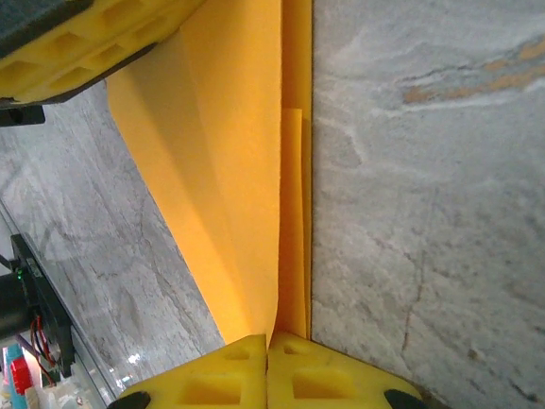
Input: Can you estimate how far the spot at column 3, row 190 is from the spot at column 269, row 400?
A: 21.5 inches B: 38.8 inches
Output: A: 21.5 inches
Input: Give me the depth of the spot at column 236, row 349.
A: 3.2 inches B: 1.9 inches
Output: A: 3.2 inches
Input: Could you estimate how far the spot at column 15, row 81 is from the camera?
A: 1.5 inches B: 2.9 inches
Output: B: 2.9 inches
